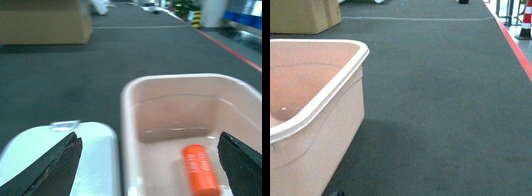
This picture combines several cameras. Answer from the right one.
Q: For the log: distance between the spot at pixel 308,16 and the box at 276,134?
A. 42 inches
B. 62 inches
A: A.
Q: For the log: distance between the spot at pixel 388,155 and the spot at pixel 433,87?
A. 12 inches
B. 26 inches
A: A.
Q: For the log: distance between the spot at pixel 410,39 and the spot at pixel 322,108?
A. 35 inches
B. 50 inches
A: A.
Q: For the log: distance between the spot at pixel 314,29 and the spot at pixel 444,73?
A. 15 inches
B. 27 inches
A: B.
Q: Say whether the box at 276,134 is located less than 6 inches from the camera that shot this.
A. No
B. Yes
A: A.
